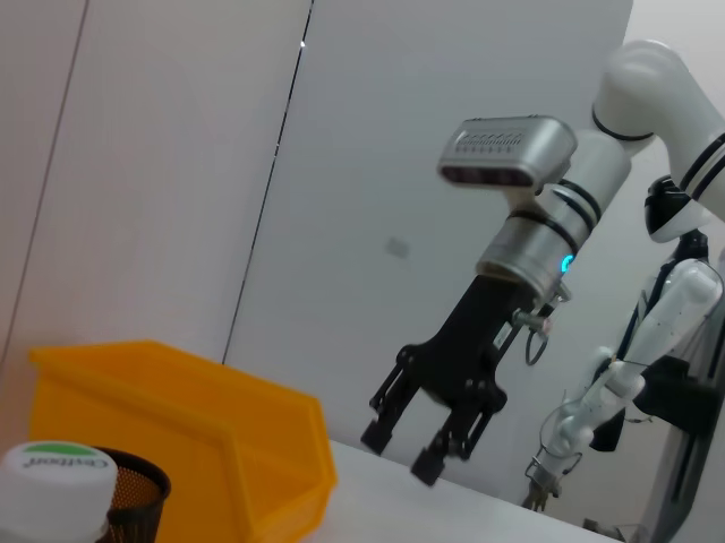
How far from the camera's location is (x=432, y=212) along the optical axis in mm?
894

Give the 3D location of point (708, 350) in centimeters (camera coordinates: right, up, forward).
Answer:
(96.3, -20.8, 190.0)

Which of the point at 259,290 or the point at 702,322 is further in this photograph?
the point at 702,322

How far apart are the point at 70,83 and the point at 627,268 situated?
83.10 inches

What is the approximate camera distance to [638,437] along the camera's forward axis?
93.10 inches

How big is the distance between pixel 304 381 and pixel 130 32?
50.5 centimetres

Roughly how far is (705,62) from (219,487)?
2370 mm

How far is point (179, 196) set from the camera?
75.4 cm

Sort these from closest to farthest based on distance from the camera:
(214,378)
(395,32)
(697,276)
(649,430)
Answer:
(214,378) < (395,32) < (697,276) < (649,430)

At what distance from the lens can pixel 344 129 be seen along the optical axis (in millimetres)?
925

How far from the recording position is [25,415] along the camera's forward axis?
61.3cm

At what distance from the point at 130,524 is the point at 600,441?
1.882m

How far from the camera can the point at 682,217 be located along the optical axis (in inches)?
77.57

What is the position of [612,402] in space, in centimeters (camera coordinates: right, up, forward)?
(69.8, -34.9, 189.0)

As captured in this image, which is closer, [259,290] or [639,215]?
[259,290]

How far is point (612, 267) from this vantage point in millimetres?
2350

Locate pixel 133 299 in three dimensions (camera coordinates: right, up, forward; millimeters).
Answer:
(-231, -26, 723)

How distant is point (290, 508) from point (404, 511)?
0.245 m

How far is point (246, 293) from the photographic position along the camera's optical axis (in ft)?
3.169

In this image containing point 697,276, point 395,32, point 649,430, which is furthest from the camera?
point 649,430

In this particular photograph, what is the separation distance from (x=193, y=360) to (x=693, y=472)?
1.706m

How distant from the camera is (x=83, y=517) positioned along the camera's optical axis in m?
0.191

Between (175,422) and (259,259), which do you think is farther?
(259,259)
